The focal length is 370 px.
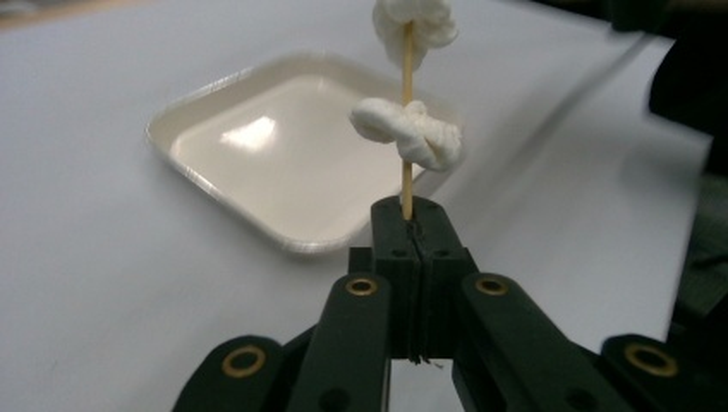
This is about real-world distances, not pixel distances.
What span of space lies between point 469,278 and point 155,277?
149mm

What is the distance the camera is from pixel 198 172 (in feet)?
0.696

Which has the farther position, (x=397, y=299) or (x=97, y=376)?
(x=97, y=376)

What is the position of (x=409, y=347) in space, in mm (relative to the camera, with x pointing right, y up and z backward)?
(10, -31, -82)

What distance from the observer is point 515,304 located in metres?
0.066

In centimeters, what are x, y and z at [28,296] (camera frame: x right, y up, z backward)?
(-14.2, -3.8, -15.6)

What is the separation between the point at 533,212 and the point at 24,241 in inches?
10.25

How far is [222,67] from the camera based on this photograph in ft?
0.987

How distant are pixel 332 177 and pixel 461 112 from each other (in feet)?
0.406

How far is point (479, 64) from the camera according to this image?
34.2 centimetres

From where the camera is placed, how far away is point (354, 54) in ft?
1.104

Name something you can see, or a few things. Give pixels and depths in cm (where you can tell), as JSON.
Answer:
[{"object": "shallow tray", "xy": [258, 162], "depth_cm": 22.2}, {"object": "thin wooden skewer", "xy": [407, 175]}]

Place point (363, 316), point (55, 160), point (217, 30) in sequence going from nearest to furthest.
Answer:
point (363, 316) < point (55, 160) < point (217, 30)

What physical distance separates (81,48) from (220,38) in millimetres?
110

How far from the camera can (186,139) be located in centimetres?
23.1

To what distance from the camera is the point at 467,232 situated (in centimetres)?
19.9

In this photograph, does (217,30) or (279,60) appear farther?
(217,30)

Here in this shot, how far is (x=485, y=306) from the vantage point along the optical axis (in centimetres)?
6.5
